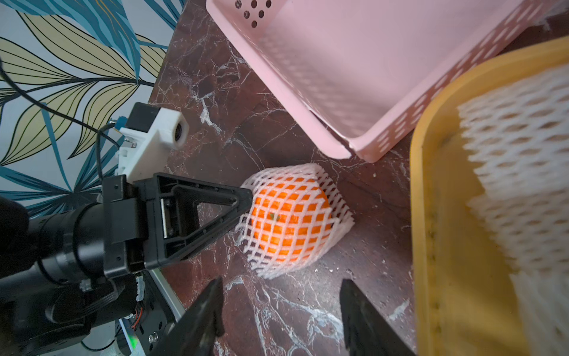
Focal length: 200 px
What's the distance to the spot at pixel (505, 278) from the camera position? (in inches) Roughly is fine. About 5in
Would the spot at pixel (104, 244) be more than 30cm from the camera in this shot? Nope
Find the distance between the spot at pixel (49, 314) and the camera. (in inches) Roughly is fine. About 8in
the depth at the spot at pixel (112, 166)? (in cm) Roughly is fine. About 52cm
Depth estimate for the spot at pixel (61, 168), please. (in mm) About 448mm
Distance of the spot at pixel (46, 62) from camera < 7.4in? Nope
